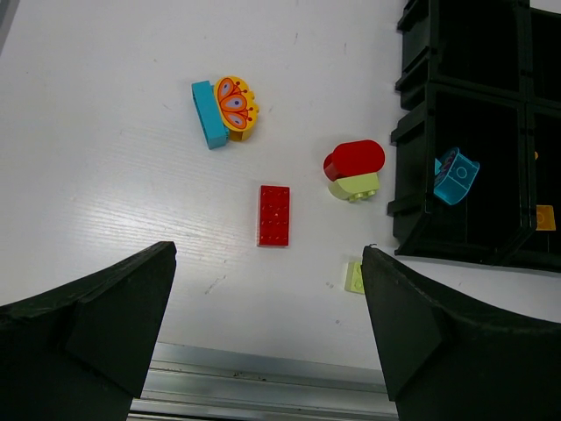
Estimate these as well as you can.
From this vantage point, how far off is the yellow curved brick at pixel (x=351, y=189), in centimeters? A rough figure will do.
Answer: 37cm
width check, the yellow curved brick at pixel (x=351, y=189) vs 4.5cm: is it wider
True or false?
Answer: false
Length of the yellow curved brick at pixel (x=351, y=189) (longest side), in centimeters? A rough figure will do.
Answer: 5cm
